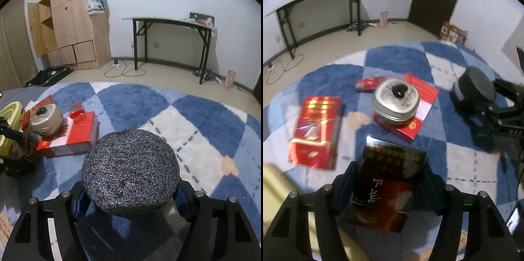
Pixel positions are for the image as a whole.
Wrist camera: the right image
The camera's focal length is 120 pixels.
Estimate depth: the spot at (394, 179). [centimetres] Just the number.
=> 10.0
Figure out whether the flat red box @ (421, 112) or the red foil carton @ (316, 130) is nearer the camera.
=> red foil carton
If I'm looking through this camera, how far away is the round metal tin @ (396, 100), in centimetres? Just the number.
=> 11.0
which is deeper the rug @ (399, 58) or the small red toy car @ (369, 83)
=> rug
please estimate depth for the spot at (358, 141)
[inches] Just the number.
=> 5.6
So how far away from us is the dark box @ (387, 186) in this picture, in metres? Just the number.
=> 0.097
